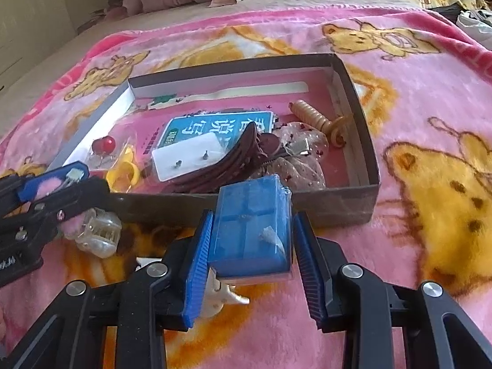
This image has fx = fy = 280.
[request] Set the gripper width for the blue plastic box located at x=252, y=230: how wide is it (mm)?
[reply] 32 millimeters
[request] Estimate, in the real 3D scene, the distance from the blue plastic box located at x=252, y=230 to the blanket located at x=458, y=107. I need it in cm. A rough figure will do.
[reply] 30 centimeters
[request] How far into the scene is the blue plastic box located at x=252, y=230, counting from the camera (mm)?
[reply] 103 millimeters
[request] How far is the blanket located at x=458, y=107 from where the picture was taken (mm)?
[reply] 257 millimeters
